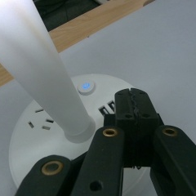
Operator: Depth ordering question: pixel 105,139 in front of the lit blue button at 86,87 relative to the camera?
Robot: Yes.
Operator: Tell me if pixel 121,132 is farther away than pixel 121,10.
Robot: No.
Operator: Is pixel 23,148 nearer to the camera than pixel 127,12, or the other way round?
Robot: Pixel 23,148.
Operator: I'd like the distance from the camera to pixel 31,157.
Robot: Depth: 13.4 centimeters.
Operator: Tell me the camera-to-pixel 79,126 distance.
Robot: 12.0 centimeters.
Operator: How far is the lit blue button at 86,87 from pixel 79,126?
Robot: I'd say 4.9 centimeters.
